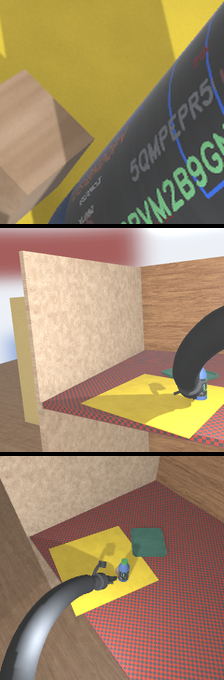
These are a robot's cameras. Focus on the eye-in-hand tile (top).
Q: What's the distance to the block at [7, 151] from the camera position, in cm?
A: 12.8
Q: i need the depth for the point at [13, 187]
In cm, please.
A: 12.6
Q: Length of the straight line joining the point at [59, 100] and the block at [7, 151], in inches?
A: 1.9
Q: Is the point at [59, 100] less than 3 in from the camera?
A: No
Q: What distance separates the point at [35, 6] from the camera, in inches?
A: 7.5
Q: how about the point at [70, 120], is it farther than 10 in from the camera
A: No
